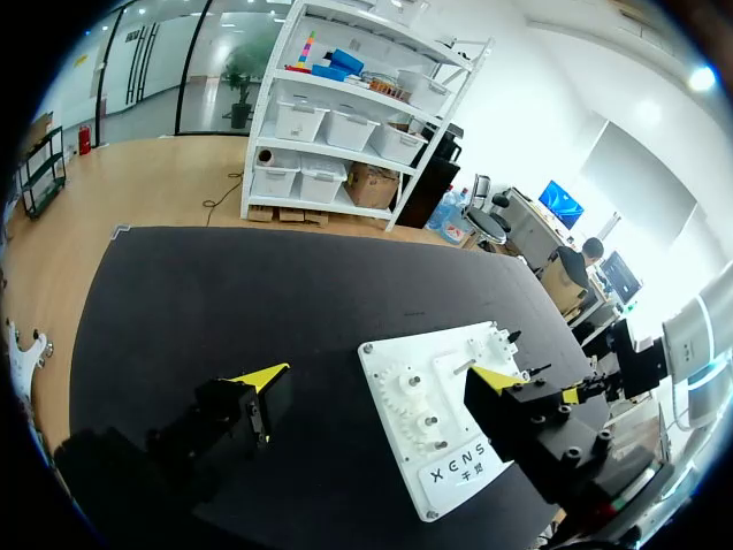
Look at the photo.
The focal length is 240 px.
If you measured from the camera, would the spot at pixel <536, 229> or the spot at pixel <518, 143> be closer?
Answer: the spot at pixel <518, 143>
If you measured from the camera, would the spot at pixel <503, 201> or the spot at pixel <341, 155> be closer?
Answer: the spot at pixel <341, 155>
If you measured from the camera, would the spot at pixel <519, 231> or the spot at pixel <372, 224> be closer?
Answer: the spot at pixel <372, 224>
What depth does the camera see the spot at pixel <250, 359> at?
Answer: 0.24 m
How far apart are the spot at pixel <341, 155> and the spot at pixel <503, 201> in real space, point to point?
Answer: 1.72 m
